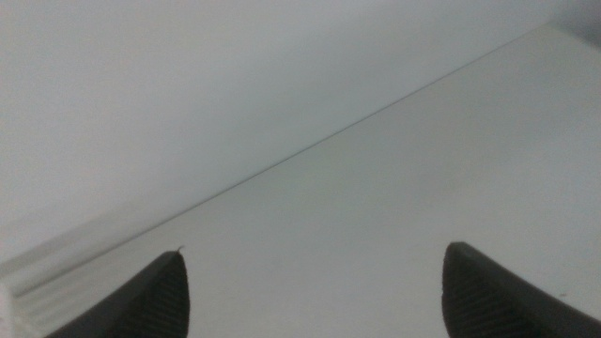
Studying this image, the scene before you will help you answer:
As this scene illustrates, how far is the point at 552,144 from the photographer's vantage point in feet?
1.865

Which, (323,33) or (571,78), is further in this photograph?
(571,78)

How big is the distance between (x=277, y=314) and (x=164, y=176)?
0.214m

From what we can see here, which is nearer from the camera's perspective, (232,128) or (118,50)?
(118,50)

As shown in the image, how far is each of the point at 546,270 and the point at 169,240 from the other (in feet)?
1.479

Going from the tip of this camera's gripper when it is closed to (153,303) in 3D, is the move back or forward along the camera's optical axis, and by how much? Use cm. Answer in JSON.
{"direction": "back", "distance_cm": 2.5}

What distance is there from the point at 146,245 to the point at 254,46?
29.7 centimetres

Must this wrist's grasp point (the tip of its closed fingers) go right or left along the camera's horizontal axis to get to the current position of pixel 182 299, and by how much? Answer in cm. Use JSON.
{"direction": "left", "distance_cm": 3.6}

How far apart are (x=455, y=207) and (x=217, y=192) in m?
0.316

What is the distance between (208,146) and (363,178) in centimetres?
21.0

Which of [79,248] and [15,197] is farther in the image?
[79,248]

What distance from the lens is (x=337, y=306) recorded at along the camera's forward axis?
1.549ft

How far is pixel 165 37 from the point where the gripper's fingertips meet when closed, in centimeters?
35.1

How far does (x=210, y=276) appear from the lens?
519 mm

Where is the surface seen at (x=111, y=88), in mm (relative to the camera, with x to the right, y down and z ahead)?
(-187, -80, 411)

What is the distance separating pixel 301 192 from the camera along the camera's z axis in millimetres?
578

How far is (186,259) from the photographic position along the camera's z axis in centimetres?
53.9

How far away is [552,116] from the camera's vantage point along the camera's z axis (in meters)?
0.598

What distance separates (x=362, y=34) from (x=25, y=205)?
0.426 meters

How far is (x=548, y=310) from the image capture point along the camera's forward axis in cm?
8.0

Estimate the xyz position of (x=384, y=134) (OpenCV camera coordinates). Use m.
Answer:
(0.117, -0.054, 0.624)

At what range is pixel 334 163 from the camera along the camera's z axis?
0.602 meters

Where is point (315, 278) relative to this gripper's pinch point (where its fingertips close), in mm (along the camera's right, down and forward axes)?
(9, 97, 378)

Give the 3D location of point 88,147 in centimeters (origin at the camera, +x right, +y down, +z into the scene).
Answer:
(-22.4, -2.4, 44.3)

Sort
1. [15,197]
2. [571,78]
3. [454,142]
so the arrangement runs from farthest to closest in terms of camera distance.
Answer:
[571,78], [454,142], [15,197]

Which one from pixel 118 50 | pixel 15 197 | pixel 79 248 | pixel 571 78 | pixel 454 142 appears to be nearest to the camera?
pixel 118 50

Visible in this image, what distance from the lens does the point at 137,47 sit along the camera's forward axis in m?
0.396
